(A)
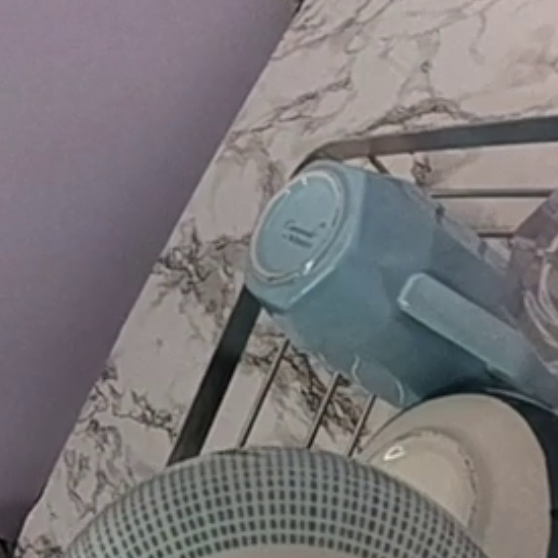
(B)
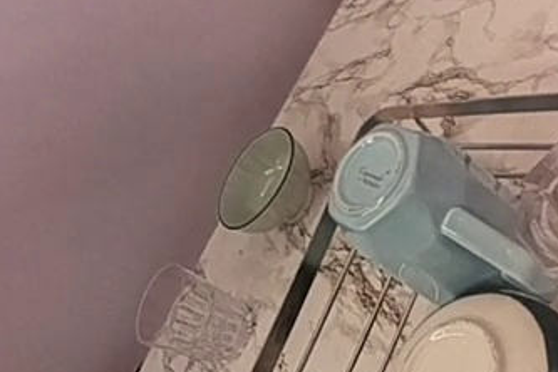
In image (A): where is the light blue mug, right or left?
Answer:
Right
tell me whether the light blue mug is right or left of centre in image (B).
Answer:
Right
